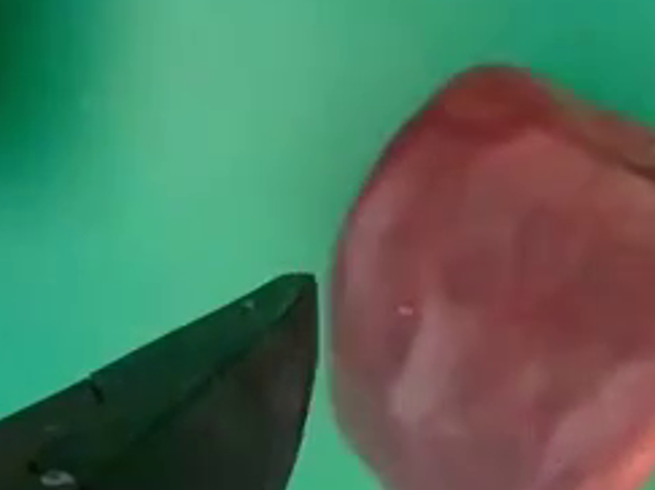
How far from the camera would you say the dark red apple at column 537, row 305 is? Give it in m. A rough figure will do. Around 0.12 metres.
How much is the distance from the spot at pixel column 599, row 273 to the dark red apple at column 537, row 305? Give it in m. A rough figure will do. Around 0.01 metres.
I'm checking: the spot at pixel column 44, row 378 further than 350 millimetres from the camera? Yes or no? No.
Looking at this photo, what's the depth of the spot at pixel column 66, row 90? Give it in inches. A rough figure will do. 8 inches, roughly.
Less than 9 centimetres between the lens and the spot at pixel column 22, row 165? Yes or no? No.
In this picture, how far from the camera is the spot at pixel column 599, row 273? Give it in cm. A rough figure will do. About 12 centimetres from the camera.
